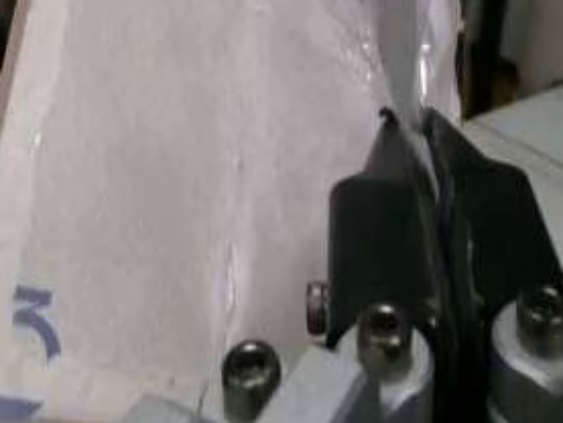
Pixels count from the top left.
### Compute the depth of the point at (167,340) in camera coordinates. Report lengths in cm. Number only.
15

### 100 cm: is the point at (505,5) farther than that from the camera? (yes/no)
yes

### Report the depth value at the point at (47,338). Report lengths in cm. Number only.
15

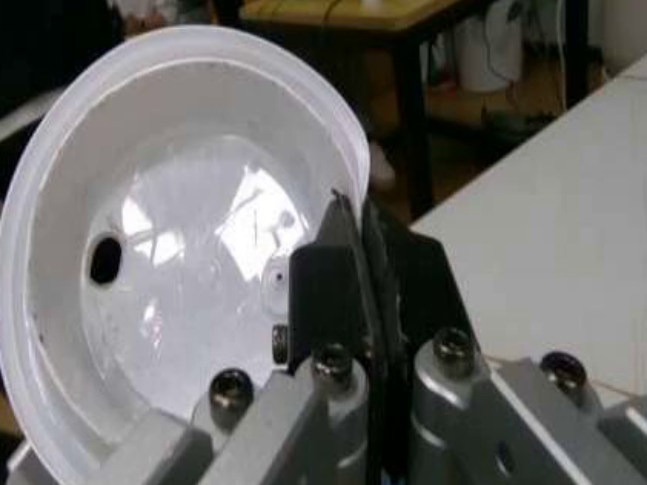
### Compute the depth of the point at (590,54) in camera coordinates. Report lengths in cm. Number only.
262

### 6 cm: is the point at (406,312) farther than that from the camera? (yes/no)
yes

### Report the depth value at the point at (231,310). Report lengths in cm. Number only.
16

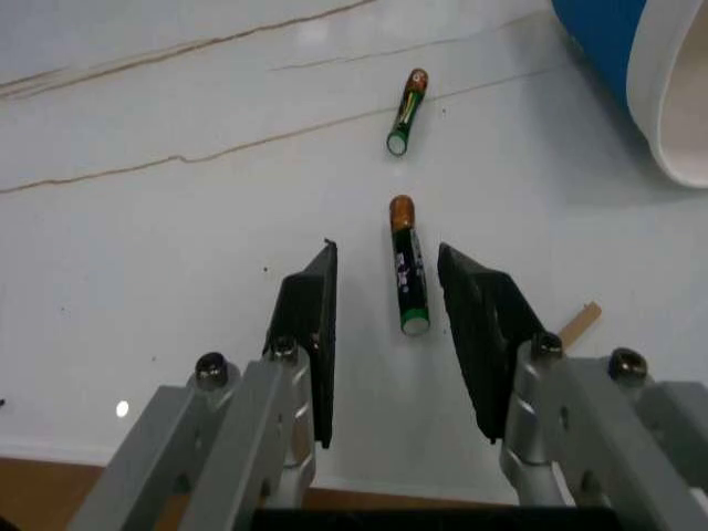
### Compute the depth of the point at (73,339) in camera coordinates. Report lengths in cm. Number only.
13

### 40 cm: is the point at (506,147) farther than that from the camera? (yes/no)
no

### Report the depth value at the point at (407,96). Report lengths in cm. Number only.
17

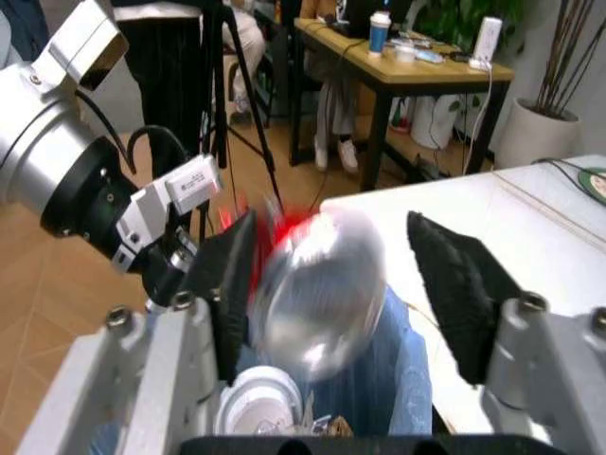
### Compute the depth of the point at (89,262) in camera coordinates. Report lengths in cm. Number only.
144

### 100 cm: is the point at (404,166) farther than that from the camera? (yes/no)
yes

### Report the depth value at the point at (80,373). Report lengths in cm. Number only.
7

